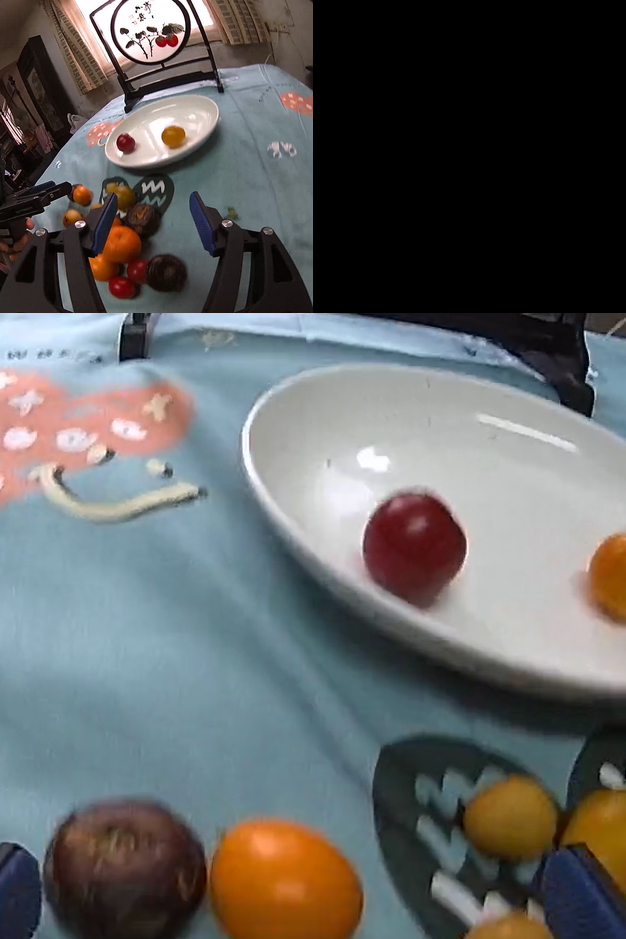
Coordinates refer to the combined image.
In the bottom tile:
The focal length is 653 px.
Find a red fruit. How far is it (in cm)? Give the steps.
Position in the image: (414, 547)
Edge pixels: (373, 514), (455, 576)
Size in the image = √((455 − 373)² + (576 − 514)²) = 103 px
Actual size ≈ 3.8 cm
Distance = focal length × actual size / size in the image = 653 × 3.8 / 103 = 24.1 cm
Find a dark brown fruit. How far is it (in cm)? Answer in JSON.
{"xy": [126, 875], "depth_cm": 14.6}
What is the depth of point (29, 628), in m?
0.217
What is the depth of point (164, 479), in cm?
29.4
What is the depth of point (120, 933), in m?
0.141
